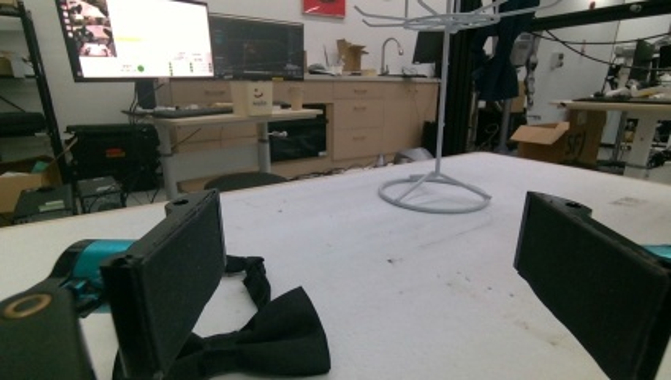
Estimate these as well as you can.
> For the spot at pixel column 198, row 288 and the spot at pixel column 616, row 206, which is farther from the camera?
spot at pixel column 616, row 206
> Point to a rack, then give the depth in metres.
column 434, row 189, 0.467 m
